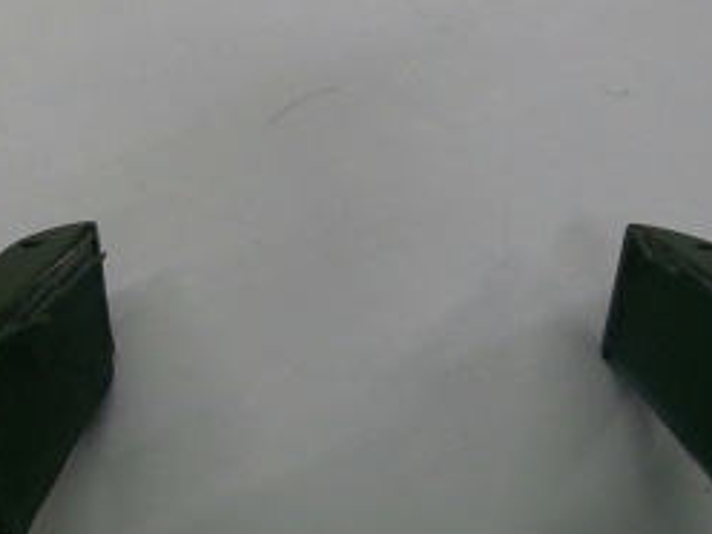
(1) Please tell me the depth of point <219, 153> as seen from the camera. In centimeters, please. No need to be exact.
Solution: It's 12 centimeters away.
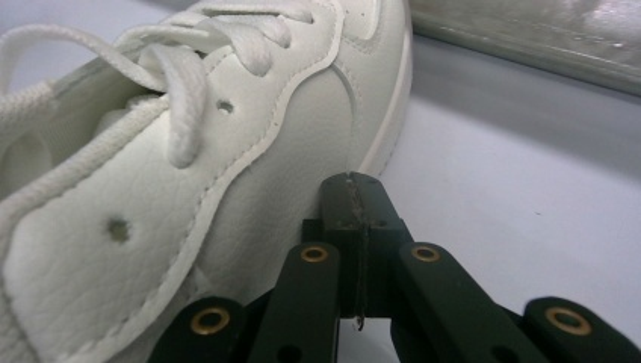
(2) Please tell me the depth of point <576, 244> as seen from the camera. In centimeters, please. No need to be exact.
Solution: It's 12 centimeters away.
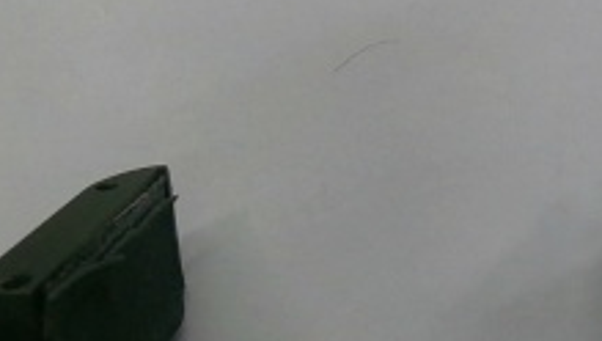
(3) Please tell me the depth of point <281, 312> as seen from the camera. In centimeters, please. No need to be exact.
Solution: It's 10 centimeters away.
